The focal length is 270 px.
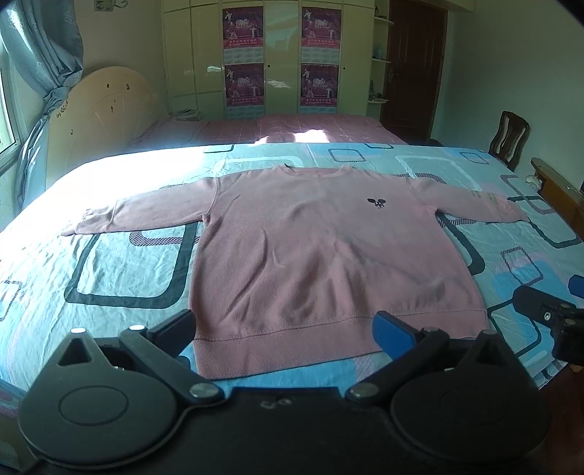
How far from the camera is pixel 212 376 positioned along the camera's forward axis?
11.73 inches

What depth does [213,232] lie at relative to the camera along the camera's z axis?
1.680ft

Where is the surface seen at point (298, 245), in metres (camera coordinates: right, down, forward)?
(0.021, -0.005, 0.487)

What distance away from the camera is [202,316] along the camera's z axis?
0.365m

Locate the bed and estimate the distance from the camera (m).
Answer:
[120, 263], 0.441 m

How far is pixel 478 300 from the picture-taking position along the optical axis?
37.5cm

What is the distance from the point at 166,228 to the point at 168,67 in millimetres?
2586

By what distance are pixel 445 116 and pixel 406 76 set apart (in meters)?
0.782

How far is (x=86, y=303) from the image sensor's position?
36.3 centimetres

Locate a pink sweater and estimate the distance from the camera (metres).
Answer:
[329,263], 0.445 metres

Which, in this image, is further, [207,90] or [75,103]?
[207,90]

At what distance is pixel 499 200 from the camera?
2.087 ft

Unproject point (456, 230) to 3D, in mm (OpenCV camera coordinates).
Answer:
(389, -40, 533)

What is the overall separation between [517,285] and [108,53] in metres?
2.246

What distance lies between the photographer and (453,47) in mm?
2321

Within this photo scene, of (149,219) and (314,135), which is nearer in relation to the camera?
(149,219)

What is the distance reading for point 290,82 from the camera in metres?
2.391

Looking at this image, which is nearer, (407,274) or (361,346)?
(361,346)

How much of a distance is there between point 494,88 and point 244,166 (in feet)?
9.957
